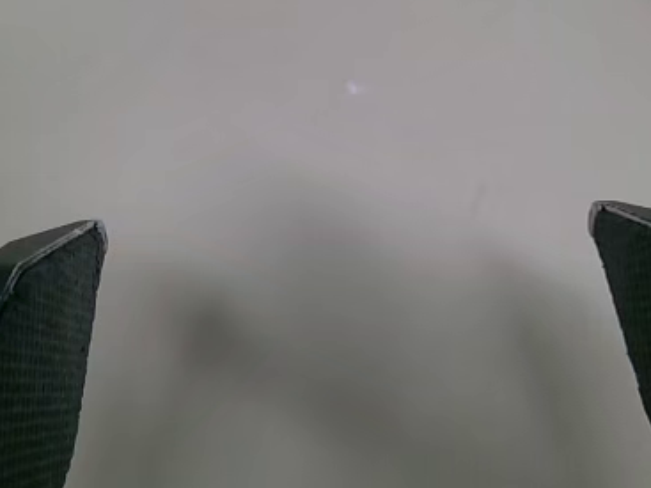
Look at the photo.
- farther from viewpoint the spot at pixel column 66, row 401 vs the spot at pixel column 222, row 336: The spot at pixel column 222, row 336
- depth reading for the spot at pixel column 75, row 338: 88 mm
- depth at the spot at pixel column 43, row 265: 78 mm
